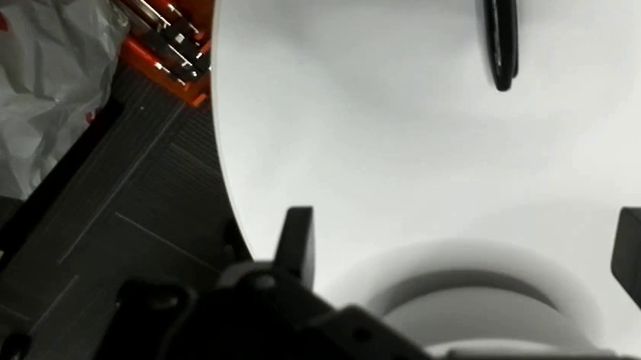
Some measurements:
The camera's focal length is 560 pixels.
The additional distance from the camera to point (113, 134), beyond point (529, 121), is 909 mm.
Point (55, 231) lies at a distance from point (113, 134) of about 332 mm.
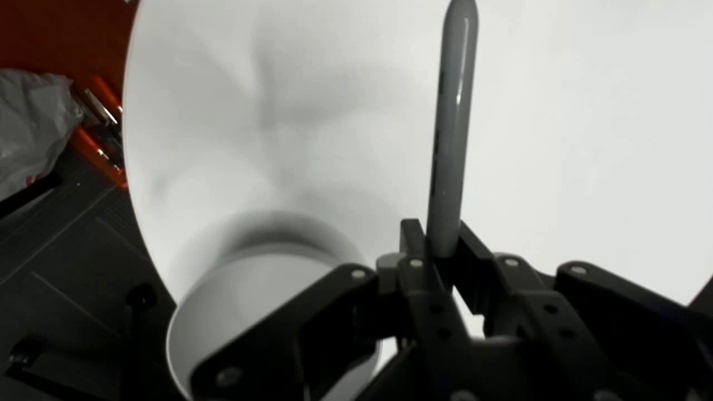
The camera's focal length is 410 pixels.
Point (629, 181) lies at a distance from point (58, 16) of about 1132 mm.
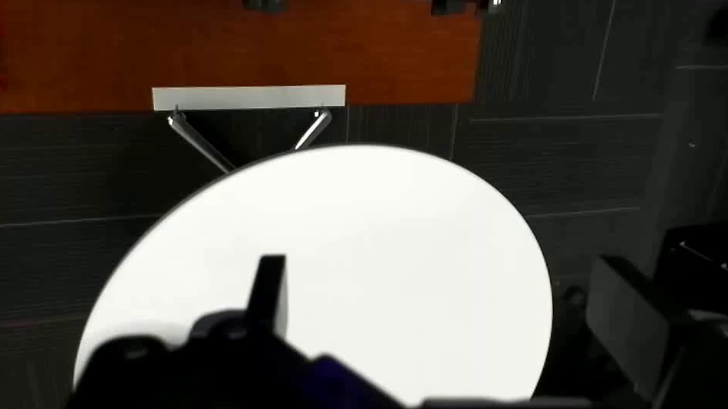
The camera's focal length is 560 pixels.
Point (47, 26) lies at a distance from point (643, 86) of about 1503 mm.
